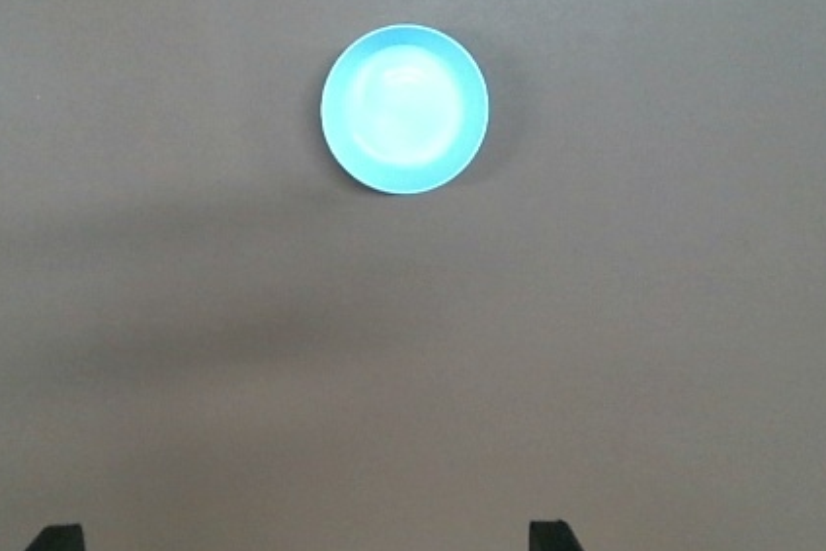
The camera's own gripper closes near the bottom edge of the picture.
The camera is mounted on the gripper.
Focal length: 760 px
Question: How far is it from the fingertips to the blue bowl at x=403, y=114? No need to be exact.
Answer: 0.45 meters.

